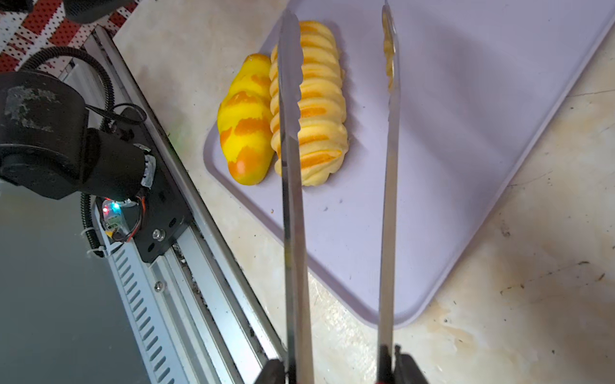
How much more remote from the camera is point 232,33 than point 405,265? 16.7cm
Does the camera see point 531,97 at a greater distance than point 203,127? No
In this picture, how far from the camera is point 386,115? 26.7cm
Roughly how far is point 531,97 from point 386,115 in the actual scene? 10.5cm
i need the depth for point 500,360 18.9cm
